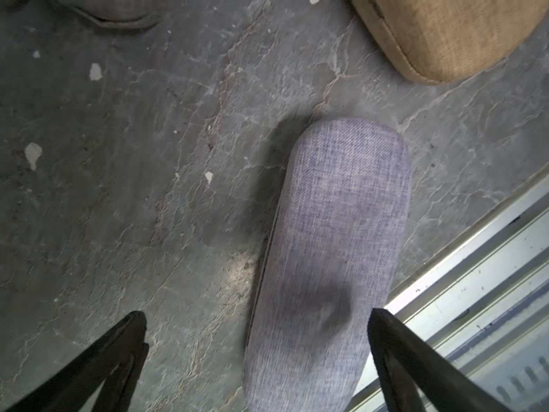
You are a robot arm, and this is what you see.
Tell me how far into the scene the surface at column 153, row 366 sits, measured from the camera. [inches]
5.7 inches.
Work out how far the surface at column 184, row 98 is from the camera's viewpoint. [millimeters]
112 millimeters.
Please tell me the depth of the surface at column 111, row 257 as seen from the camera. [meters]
0.126 meters.
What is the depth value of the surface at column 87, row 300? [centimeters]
13.1 centimeters.
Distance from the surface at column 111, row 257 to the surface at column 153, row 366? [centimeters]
7.3 centimeters.
